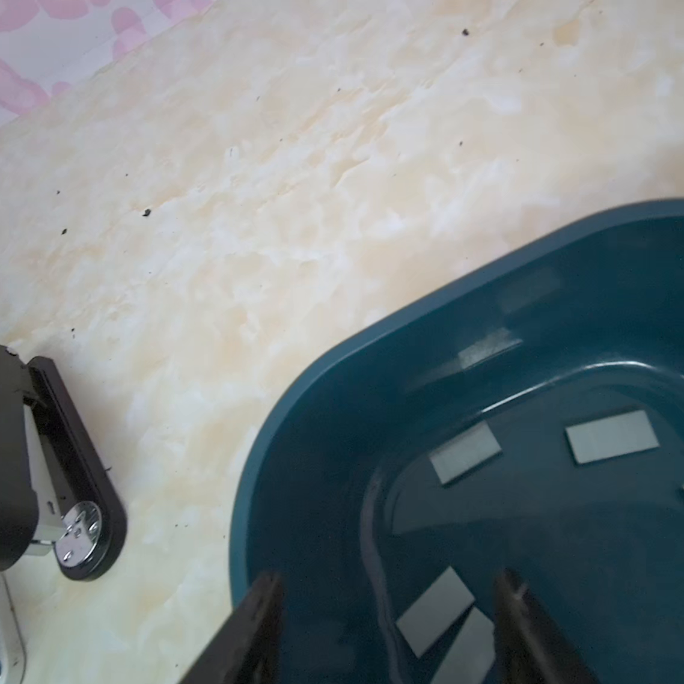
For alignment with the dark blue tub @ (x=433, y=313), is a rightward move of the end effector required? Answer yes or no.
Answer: Yes.
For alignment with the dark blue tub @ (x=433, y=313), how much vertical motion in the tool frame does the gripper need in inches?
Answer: Up 1.9 inches.
